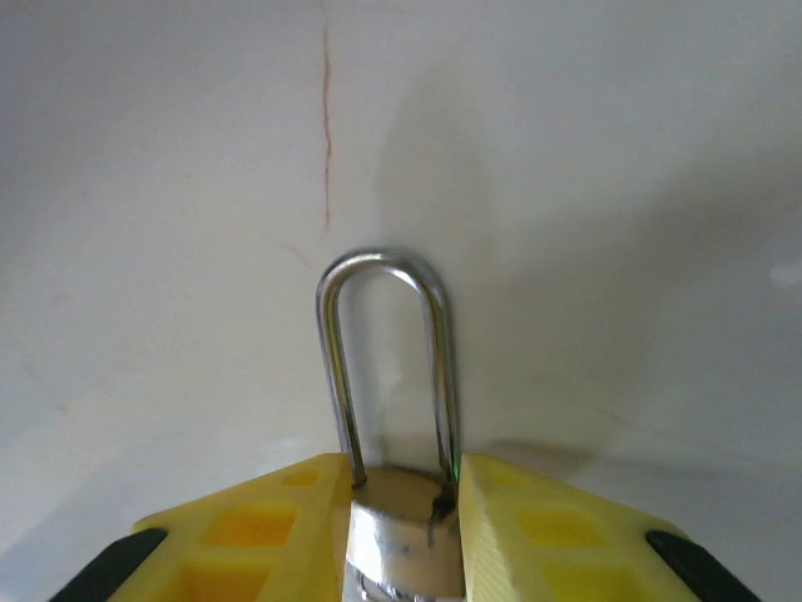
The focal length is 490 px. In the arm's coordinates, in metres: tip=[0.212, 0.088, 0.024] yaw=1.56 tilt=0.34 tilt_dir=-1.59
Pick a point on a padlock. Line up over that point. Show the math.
Padlock: pixel (405, 551)
Where the gripper would land: (427, 430)
Offset right in the picture ≈ -0.001 m
Offset up in the picture ≈ -0.021 m
Picture right, in the arm's axes = (cos(yaw), sin(yaw)) = (cos(1.56), sin(1.56)) = (0.011, 1.000)
Picture up, in the arm's axes = (-sin(yaw), cos(yaw)) = (-1.000, 0.011)
Move = offset right × picture right + offset up × picture up = -0.001 × (0.011, 1.000) + (-0.021) × (-1.000, 0.011) = (0.021, -0.001) m
Goal = tip + move = (0.212, 0.088) + (0.021, -0.001) = (0.233, 0.087) m
Length of the move = √(0.021² + (-0.001)²) = 0.021 m
Lined up to begin with (within 0.02 m)? 0.021 ≥ 0.02, so no
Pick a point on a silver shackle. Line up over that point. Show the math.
Silver shackle: pixel (405, 266)
Where the gripper would land: (427, 430)
Offset right in the picture ≈ -0.004 m
Offset up in the picture ≈ 0.039 m
Picture right, in the arm's axes = (cos(yaw), sin(yaw)) = (cos(1.56), sin(1.56)) = (0.011, 1.000)
Picture up, in the arm's axes = (-sin(yaw), cos(yaw)) = (-1.000, 0.011)
Move = offset right × picture right + offset up × picture up = -0.004 × (0.011, 1.000) + 0.039 × (-1.000, 0.011) = (-0.039, -0.004) m
Goal = tip + move = (0.212, 0.088) + (-0.039, -0.004) = (0.173, 0.084) m
Length of the move = √((-0.039)² + (-0.004)²) = 0.039 m
Lined up to begin with (within 0.02 m)? 0.039 ≥ 0.02, so no
